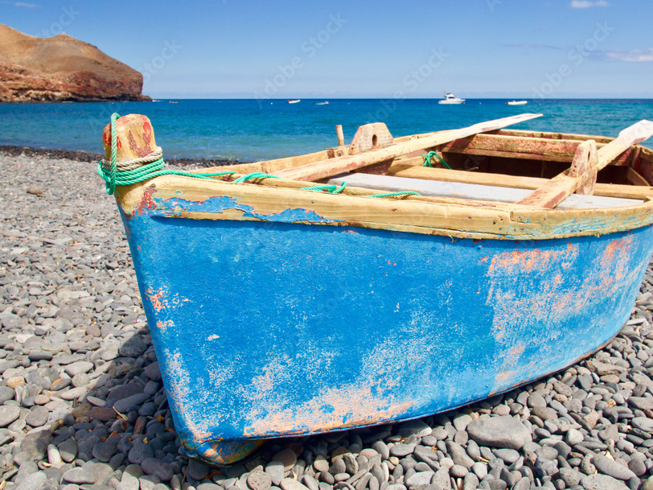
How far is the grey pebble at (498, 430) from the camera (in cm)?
240.2
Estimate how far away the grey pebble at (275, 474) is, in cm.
216.0
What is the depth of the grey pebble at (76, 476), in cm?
209.0
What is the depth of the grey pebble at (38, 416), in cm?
250.8
